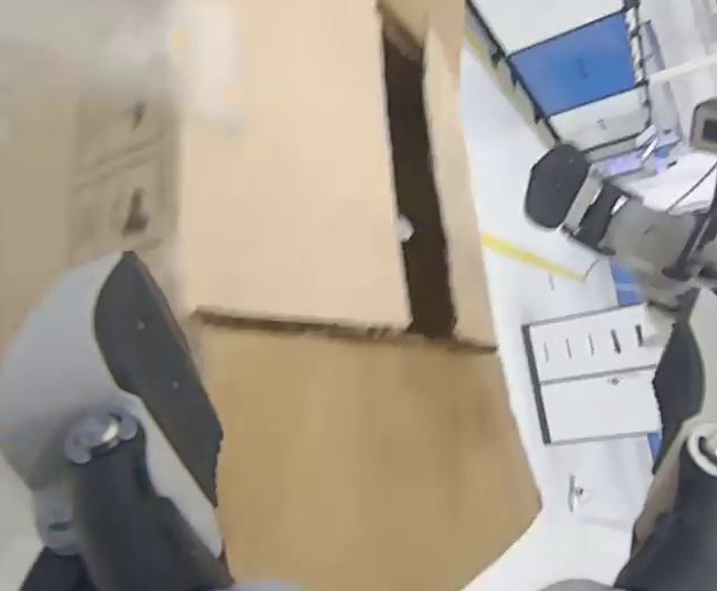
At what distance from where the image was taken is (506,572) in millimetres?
2467

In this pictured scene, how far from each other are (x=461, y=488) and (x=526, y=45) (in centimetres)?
392.3

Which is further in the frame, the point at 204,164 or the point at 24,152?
the point at 24,152

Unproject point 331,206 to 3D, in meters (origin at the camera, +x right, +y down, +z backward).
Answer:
(-0.011, -0.040, -0.244)

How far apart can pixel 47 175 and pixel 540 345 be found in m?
3.30

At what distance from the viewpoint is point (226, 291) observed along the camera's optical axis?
18.8cm

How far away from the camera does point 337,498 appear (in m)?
0.22

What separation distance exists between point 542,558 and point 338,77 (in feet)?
10.14

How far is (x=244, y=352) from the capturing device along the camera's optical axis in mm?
198

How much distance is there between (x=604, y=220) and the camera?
35.7 centimetres

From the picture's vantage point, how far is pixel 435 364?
1.068 feet

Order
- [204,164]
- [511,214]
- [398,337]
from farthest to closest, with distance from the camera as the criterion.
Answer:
[511,214] > [398,337] > [204,164]

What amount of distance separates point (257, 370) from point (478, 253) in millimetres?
281

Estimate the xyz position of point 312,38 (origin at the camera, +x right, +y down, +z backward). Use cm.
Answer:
(-2.2, -12.0, -25.2)

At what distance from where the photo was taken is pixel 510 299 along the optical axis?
3279mm

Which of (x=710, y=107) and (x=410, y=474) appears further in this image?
(x=710, y=107)

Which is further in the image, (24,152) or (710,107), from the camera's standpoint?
(710,107)

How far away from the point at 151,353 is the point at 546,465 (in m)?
3.38

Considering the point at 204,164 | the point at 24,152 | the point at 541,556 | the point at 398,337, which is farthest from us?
the point at 541,556

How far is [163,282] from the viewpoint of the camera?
0.583 feet

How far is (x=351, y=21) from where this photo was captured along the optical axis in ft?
0.93

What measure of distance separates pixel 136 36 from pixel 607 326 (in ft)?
10.42

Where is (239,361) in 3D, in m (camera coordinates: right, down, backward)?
(-0.041, 0.023, -0.196)
